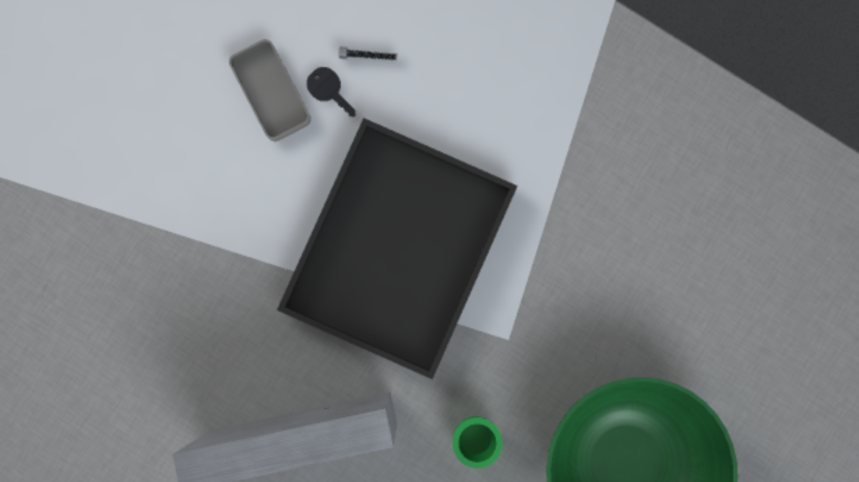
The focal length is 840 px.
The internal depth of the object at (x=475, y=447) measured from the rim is 0.02 m.
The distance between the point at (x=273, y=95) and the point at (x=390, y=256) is 0.15 m.
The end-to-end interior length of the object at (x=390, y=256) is 0.15 m.
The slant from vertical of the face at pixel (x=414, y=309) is 90°.
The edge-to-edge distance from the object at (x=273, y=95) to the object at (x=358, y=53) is 0.04 m.
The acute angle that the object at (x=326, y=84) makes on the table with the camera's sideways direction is 46°.
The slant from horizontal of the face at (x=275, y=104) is 0°.
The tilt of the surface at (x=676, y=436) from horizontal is 37°.
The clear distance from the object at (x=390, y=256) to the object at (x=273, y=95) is 0.04 m.
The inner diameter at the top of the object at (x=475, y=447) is 0.03 m.
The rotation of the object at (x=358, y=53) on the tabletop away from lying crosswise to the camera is 5°.
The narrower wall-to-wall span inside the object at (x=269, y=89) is 0.03 m.
